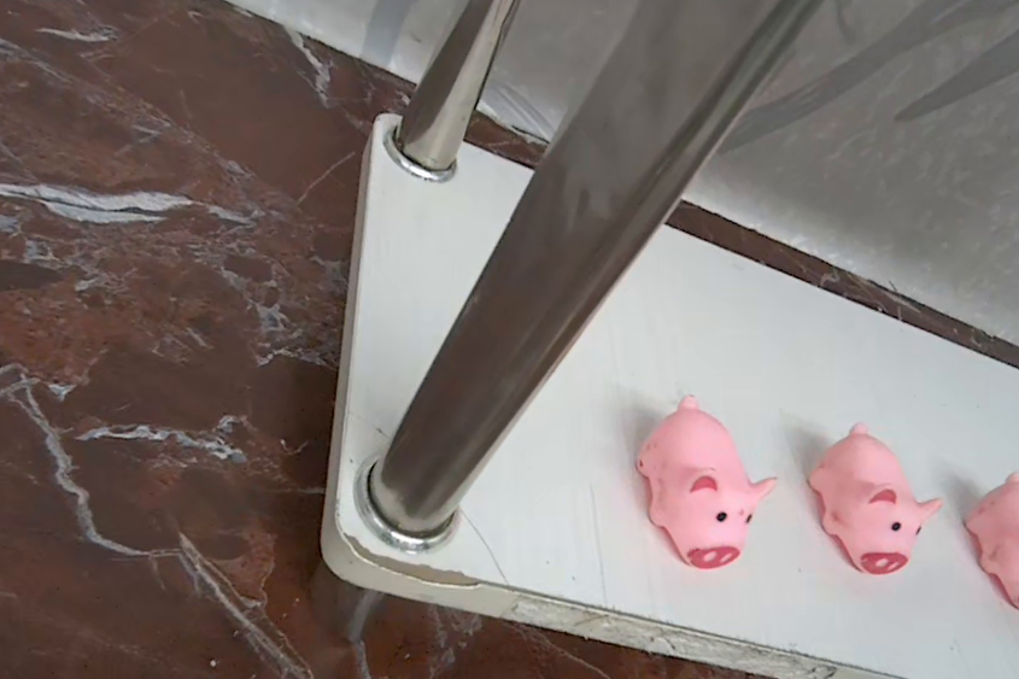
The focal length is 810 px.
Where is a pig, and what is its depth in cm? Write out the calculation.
Pixel: (703, 493)
Edges: (660, 528), (737, 451)
Apparent span = sqrt((737 - 660)**2 + (528 - 451)**2) = 109 px
Real span ~ 3.3 cm
Depth = focal length * real span / apparent span = 810 * 3.3 / 109 = 24.5 cm
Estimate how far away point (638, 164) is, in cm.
13.7
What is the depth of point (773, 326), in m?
0.367
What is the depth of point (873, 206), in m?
0.595
